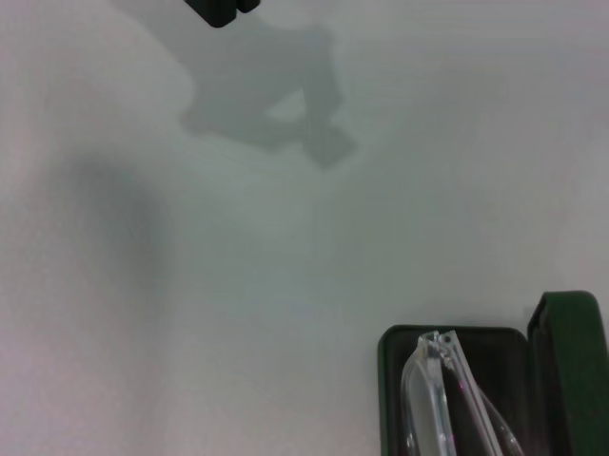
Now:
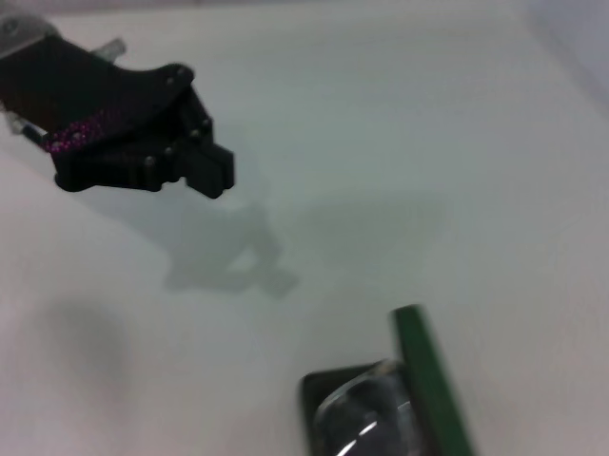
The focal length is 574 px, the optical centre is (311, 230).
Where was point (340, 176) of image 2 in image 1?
[479, 17]
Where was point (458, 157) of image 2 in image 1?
out of view
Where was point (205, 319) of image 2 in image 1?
[265, 209]
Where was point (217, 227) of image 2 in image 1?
[297, 75]
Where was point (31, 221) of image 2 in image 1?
[56, 30]
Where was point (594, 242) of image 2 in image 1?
out of view
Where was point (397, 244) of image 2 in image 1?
[543, 138]
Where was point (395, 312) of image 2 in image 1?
[549, 295]
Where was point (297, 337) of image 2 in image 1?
[382, 254]
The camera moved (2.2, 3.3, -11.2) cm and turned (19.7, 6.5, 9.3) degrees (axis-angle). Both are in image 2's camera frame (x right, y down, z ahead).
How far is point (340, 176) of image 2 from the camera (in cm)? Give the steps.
Same point in image 1: (479, 17)
Lens distortion: small
Without the rotation = (479, 17) rotated by (-19.7, -6.5, -9.3) degrees = (383, 208)
Shift in x = 383 − 340 = 43 px
Pixels from centre = 383 − 311 = 72 px
Depth = (focal length × move right − pixels from centre × move ahead) ÷ shift = (574 × 2.2 − 72 × (-11.2)) ÷ 43 = (1262.8 − (-806.4)) ÷ 43 = 2069.2 ÷ 43 = 48.1 cm
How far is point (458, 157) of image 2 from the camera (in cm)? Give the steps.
Same point in image 1: out of view, so can't triangulate
Depth ≈ 51.3 cm
